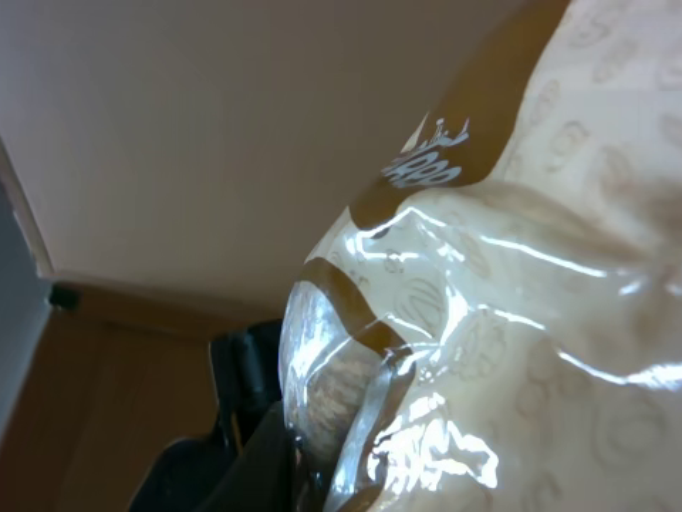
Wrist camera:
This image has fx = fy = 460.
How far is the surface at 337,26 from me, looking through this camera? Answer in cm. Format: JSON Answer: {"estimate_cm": 48.2}
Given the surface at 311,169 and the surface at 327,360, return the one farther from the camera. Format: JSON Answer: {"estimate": "surface at 311,169"}
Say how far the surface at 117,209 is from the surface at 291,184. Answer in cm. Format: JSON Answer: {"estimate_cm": 34.3}
